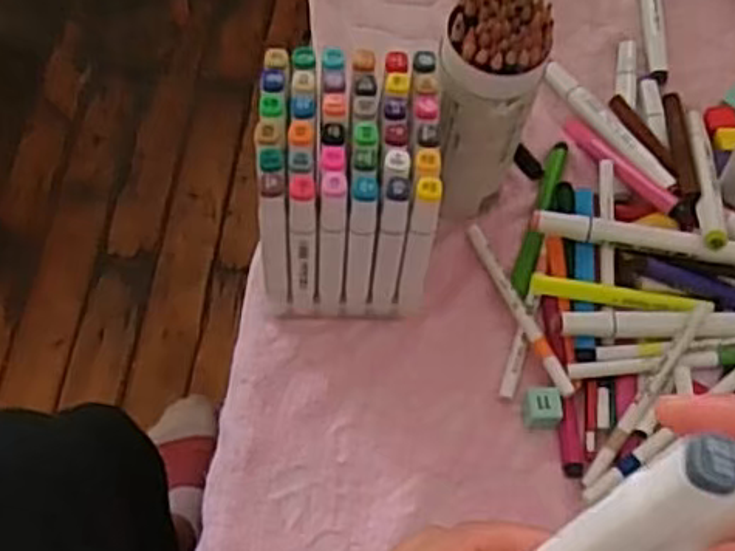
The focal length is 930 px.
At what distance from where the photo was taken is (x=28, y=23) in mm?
1426

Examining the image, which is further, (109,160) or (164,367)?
(109,160)

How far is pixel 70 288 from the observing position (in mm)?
1233

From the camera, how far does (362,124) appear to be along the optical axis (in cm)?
52.1

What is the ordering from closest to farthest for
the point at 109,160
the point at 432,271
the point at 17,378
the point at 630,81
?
the point at 432,271
the point at 630,81
the point at 17,378
the point at 109,160

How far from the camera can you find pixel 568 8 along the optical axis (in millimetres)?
789

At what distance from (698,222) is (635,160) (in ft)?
0.231

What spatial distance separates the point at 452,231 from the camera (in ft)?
2.218

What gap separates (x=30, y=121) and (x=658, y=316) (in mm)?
1038

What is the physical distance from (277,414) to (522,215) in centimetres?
23.2

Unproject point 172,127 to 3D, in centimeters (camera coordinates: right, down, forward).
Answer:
(-28.6, -21.7, 136.8)

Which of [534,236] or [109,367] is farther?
[109,367]

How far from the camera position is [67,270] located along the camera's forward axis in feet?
4.069

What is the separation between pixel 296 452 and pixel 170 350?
644 millimetres

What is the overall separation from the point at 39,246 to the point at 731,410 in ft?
3.743

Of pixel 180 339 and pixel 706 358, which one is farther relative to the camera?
pixel 180 339

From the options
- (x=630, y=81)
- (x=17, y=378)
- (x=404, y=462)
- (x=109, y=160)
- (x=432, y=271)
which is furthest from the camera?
(x=109, y=160)

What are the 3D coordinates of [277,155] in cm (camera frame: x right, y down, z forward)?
(-5.0, -6.6, 51.6)

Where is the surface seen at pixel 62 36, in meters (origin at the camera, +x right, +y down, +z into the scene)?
(-0.464, -0.364, 1.420)

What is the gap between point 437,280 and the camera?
2.132ft

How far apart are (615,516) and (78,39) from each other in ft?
4.339

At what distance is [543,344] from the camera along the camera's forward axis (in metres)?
0.619

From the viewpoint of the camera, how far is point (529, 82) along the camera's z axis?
1.826 ft
